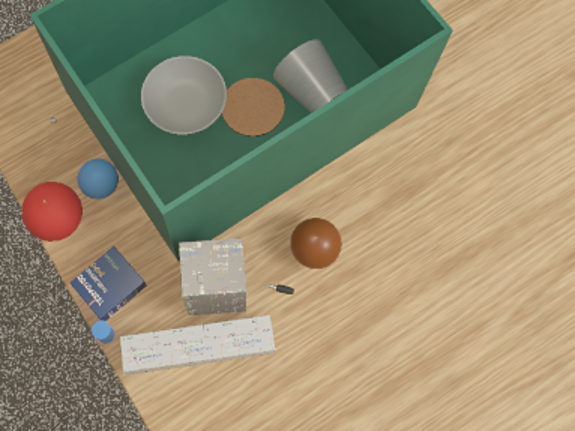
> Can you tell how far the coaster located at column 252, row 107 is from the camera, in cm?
~116.8 cm
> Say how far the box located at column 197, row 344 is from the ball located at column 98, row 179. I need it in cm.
~25.2 cm
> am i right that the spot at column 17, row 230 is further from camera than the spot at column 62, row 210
yes
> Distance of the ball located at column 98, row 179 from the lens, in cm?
~107.8 cm
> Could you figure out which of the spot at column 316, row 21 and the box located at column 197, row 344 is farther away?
the spot at column 316, row 21
